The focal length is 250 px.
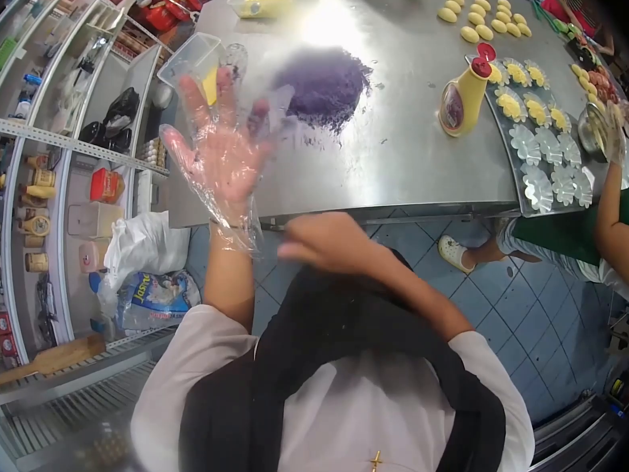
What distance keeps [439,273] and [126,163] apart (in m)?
2.04

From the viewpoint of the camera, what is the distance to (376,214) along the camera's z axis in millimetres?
1319

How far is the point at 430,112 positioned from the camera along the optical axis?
468mm

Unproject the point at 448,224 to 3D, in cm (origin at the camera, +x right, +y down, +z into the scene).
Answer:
(78.7, -7.2, 128.8)

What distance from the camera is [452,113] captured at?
0.39 meters

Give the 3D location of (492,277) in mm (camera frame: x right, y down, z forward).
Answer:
(1096, 241, 1204)

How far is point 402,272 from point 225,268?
24.1 centimetres

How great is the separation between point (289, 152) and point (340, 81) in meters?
0.20

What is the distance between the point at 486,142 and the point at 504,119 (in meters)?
0.12

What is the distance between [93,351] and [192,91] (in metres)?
1.38

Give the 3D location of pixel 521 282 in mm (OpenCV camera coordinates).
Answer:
(1345, 282, 1145)

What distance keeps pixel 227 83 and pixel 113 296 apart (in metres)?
1.28

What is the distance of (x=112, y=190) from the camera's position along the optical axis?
1150 millimetres

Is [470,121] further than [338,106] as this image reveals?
No

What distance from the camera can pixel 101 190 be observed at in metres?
1.07

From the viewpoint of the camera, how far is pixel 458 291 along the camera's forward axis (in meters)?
1.25

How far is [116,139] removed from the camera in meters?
1.25

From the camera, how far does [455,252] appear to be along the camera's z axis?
47.11 inches

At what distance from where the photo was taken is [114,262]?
949mm
